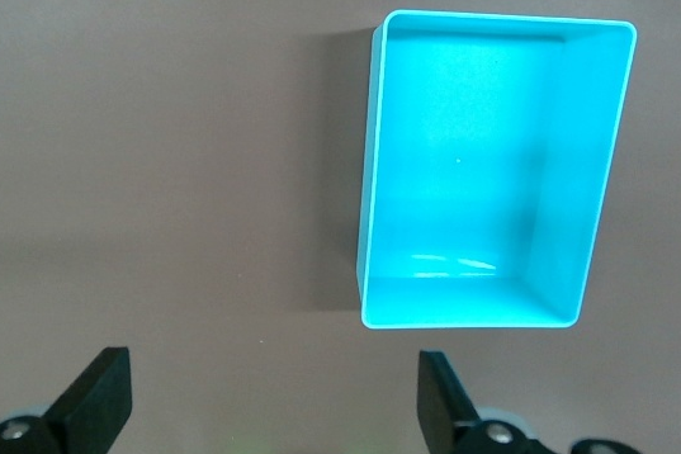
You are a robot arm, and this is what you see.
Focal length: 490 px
### Measured only along the gripper's pointing direction, how far away from the fingertips is the bin at pixel (369, 181)?
A: 641 millimetres
B: 351 millimetres
B

### how much left or right till im lined up with the bin at pixel (369, 181)
A: right: 75 millimetres
B: left: 75 millimetres
A

### Work out whether, in its camera frame, the gripper shifts up or down to point straight at the bin at pixel (369, 181).
A: down
B: up
B

